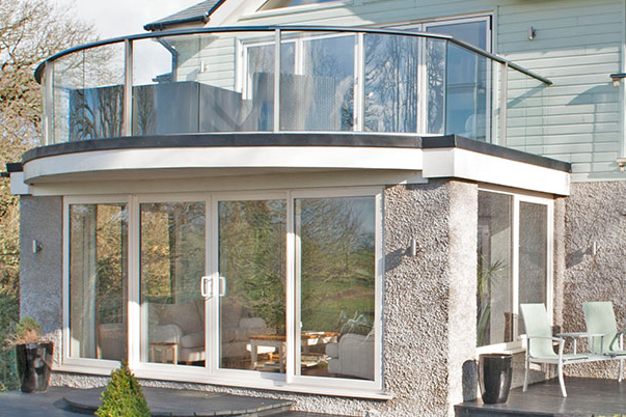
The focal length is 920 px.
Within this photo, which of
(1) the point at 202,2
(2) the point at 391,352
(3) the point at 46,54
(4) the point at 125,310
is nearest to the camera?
(2) the point at 391,352

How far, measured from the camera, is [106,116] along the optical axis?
10114 millimetres

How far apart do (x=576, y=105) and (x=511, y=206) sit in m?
2.02

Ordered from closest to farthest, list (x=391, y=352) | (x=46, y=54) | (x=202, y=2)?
(x=391, y=352) < (x=202, y=2) < (x=46, y=54)

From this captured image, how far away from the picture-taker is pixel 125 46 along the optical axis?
10.1m

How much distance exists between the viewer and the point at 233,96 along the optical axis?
9481mm

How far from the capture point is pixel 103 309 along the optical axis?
11317mm

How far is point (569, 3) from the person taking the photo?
39.4 ft

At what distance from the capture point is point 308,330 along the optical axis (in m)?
9.93

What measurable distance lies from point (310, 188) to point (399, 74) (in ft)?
4.99

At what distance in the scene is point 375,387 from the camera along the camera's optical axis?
9.48m

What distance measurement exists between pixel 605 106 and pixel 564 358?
353 cm

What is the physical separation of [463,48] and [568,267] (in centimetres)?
353

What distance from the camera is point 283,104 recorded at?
942 centimetres

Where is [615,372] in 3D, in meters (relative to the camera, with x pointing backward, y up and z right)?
(-11.58, -2.09, 3.83)

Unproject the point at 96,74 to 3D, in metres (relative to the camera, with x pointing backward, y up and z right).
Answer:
(-10.55, 1.54, -2.49)

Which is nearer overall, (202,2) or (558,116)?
(558,116)

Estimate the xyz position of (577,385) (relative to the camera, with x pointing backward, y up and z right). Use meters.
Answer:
(-10.90, -2.11, 3.16)

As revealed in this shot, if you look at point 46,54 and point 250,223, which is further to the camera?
point 46,54

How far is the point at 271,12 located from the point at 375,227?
5725mm

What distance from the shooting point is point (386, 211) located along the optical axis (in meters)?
9.50

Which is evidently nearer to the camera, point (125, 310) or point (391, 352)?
point (391, 352)

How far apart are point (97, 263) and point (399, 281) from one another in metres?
4.09
